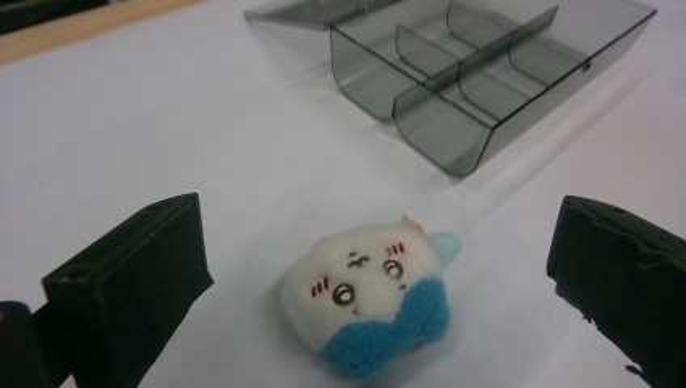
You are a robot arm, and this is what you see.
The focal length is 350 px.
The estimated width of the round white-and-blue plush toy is 51mm.
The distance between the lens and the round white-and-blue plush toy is 127mm.
